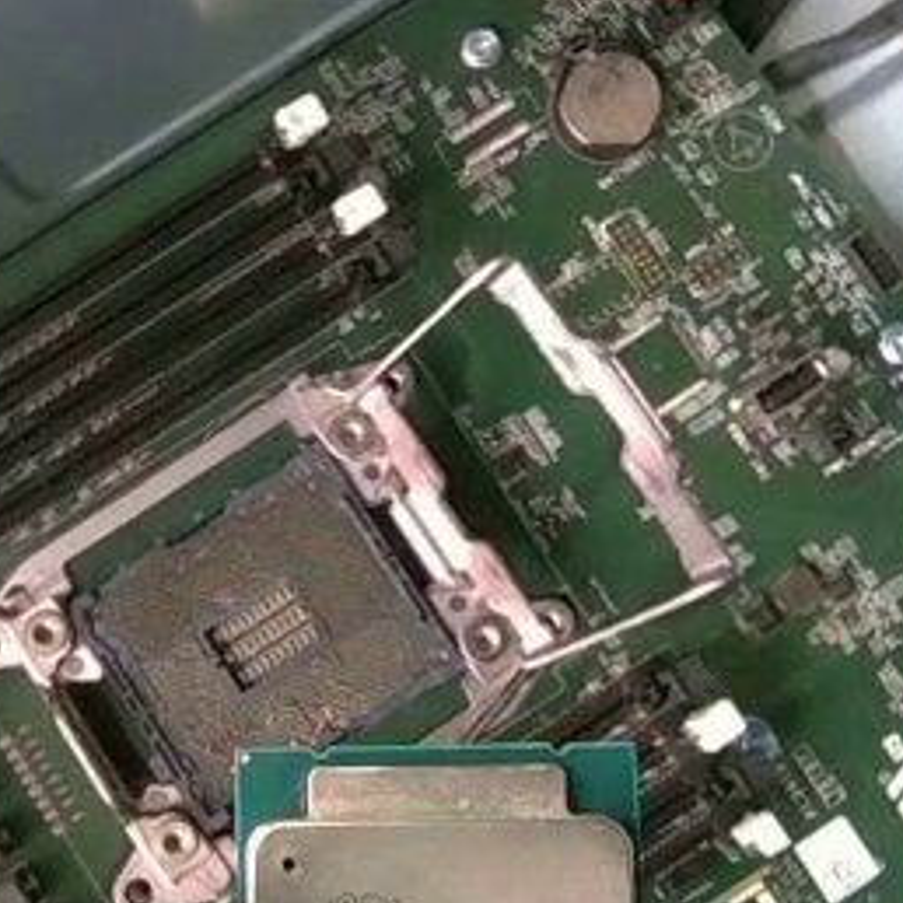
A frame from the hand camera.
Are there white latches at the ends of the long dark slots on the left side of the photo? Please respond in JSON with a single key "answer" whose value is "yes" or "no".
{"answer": "yes"}
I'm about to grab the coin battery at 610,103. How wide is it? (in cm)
2.2 cm
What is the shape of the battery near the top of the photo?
The battery is round and flat, like a coin.
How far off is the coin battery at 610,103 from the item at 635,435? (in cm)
6.5 cm
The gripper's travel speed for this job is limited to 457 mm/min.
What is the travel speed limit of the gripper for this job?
The travel speed limit of the gripper is 457 mm/min.
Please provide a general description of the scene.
The photo shows a green motherboard with an open processor socket surrounded by a metal frame, and a hinged metal piece extends to the right of it. Long dark slots with white latches lie on either side of the socket, and a round battery sits near the top. In the foreground, a processor with a metal top appears at the bottom edge.
